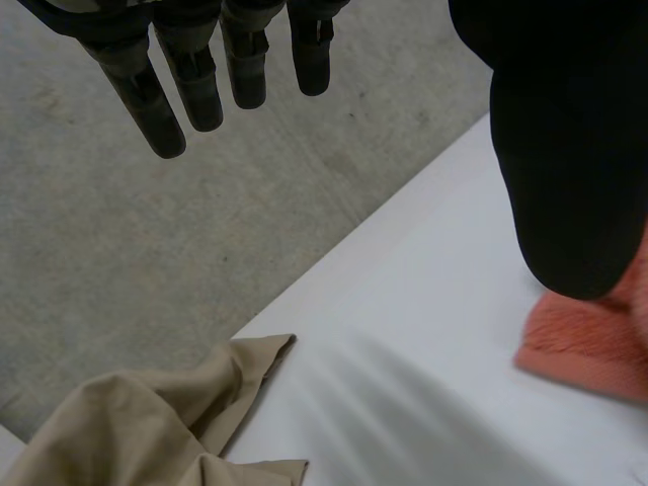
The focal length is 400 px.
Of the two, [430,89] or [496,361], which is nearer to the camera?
[496,361]

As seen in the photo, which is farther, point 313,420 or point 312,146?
point 312,146

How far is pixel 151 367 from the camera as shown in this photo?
58.4 centimetres

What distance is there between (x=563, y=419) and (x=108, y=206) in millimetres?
566

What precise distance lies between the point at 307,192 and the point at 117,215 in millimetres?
280

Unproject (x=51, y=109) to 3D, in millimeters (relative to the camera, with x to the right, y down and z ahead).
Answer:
(-360, -180, 517)

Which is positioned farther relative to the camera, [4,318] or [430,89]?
[430,89]

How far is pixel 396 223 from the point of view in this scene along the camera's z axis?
0.562 metres

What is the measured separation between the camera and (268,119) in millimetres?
614

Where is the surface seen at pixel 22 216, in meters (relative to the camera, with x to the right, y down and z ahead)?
(-0.396, -0.040, 0.515)

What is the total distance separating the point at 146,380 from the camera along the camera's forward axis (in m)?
0.297

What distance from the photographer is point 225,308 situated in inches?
24.18

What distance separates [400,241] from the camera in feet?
1.626

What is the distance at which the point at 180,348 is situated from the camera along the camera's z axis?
0.596 metres

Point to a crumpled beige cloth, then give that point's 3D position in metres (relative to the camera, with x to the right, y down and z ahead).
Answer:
(152,426), at (-0.125, 0.131, 0.286)

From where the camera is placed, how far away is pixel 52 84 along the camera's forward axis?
1.691 ft

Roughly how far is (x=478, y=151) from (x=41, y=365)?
0.689m

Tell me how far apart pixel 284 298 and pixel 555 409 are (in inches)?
17.68
